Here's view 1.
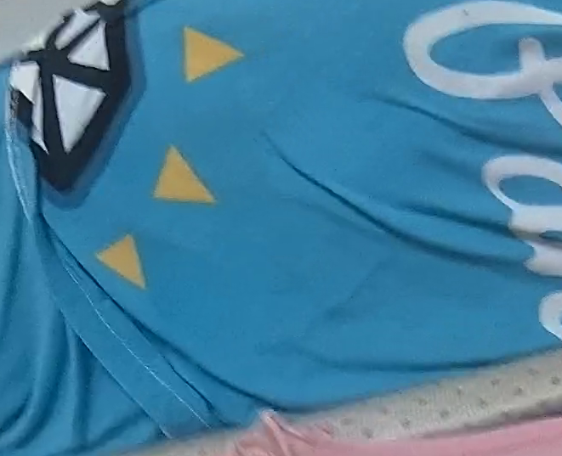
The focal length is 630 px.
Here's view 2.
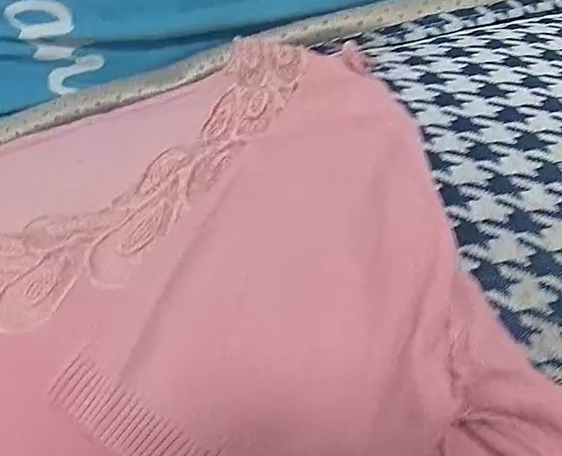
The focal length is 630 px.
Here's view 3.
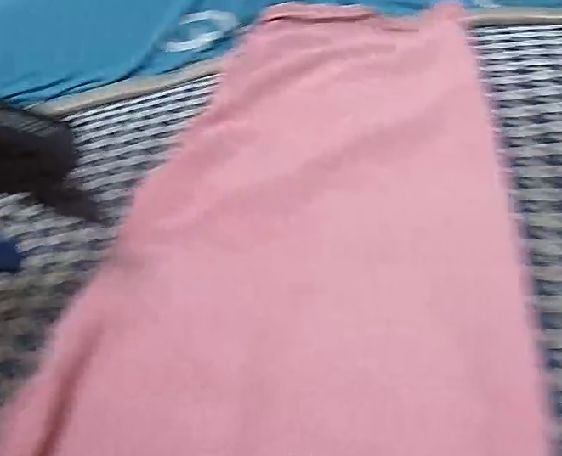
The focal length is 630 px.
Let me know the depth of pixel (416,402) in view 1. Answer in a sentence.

The depth is 20.0 cm.

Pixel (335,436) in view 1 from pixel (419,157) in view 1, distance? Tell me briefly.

Best guess: 9.4 cm.

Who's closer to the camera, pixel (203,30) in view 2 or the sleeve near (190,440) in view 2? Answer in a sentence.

The sleeve near (190,440) in view 2 is nearer.

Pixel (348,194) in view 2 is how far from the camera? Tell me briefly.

25.4 cm.

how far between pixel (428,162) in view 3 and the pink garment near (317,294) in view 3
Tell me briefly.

Around 11.2 cm.

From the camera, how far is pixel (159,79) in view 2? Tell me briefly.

Depth: 36.5 cm.

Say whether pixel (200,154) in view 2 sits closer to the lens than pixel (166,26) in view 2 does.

yep

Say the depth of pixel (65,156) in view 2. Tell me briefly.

32.8 cm or so.

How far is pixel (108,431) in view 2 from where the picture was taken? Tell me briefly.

Roughly 20.6 cm from the viewpoint.

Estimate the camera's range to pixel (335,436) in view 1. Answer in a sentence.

It's roughly 19.6 cm from the lens.

